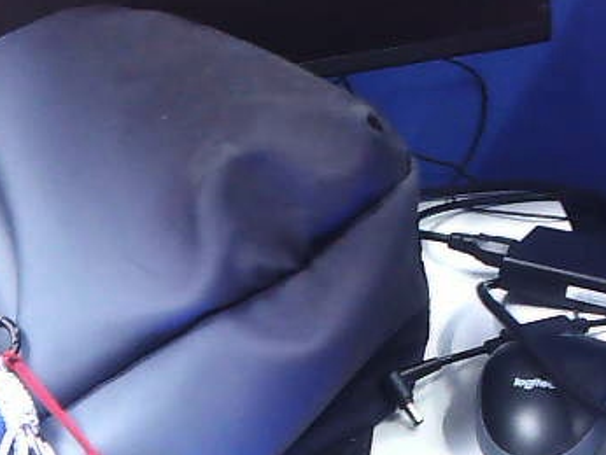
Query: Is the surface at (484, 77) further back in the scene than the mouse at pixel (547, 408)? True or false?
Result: True.
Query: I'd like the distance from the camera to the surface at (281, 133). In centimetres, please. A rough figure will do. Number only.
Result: 33
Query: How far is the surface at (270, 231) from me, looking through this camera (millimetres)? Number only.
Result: 310
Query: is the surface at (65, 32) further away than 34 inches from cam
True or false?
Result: False.
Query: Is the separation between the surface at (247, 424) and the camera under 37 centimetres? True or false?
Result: True.
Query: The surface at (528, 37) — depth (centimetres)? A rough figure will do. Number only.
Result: 52
